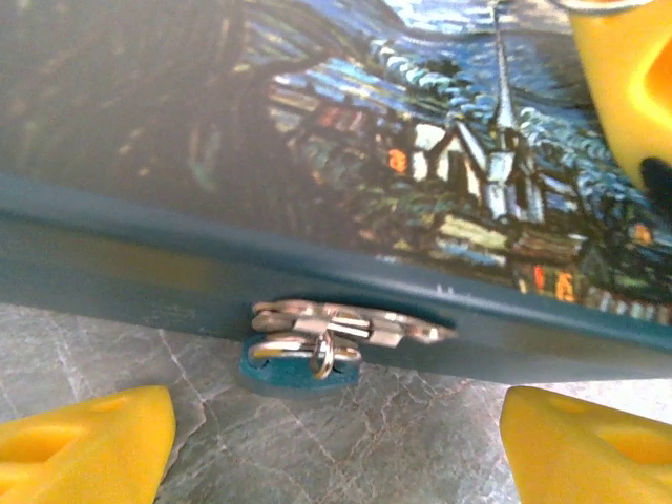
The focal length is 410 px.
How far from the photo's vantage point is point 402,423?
0.368ft

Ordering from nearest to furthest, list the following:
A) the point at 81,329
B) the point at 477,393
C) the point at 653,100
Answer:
the point at 653,100
the point at 81,329
the point at 477,393

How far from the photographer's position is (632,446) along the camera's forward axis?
7.1 cm

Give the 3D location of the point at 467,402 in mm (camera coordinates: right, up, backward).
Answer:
(40, -44, -120)

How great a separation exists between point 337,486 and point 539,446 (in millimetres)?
50

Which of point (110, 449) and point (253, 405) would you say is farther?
point (253, 405)

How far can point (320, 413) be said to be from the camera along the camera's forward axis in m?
0.107

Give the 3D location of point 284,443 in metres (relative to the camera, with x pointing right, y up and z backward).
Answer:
(-0.012, -0.047, -0.102)

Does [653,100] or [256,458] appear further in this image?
[256,458]

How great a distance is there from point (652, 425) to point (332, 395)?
68 mm

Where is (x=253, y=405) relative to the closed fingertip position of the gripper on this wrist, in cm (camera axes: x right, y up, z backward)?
(-2.0, -0.3, -0.9)

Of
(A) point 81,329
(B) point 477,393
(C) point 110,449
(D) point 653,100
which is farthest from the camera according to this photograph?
(B) point 477,393

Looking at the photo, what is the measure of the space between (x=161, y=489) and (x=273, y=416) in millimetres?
29

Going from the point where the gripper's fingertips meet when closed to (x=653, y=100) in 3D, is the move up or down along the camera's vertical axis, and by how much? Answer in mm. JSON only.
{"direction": "up", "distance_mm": 52}

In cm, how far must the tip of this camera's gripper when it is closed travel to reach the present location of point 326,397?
1.5

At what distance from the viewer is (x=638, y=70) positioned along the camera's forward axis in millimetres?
45

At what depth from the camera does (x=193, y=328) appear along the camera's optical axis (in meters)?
0.092

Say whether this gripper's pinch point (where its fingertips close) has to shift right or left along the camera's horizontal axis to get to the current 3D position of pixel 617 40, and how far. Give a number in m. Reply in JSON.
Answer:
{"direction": "right", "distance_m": 0.031}

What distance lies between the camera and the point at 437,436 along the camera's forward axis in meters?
0.114

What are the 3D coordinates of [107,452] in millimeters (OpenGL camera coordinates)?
(-38, -34, -69)

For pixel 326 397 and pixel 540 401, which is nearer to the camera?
pixel 540 401

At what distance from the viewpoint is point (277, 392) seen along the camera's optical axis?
0.104 meters

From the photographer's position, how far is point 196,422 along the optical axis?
0.097 meters

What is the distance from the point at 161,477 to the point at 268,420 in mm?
26

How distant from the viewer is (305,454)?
4.03 inches
